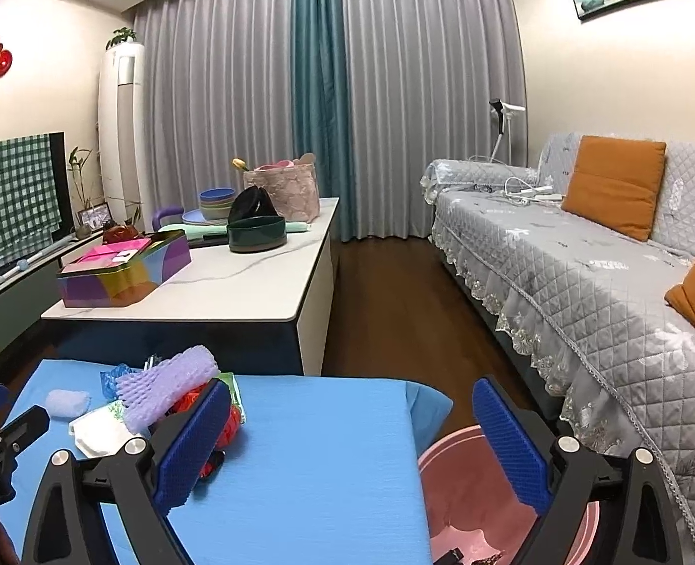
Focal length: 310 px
(1) Point to a grey sofa, then give the depth in m. (Use null if it's out of view.)
Solution: 578,279, 0.49 metres
(2) what is distance of the pink bin to the camera
[m] Tell me briefly. (Use null if it's out of view.)
Solution: About 0.37 metres.
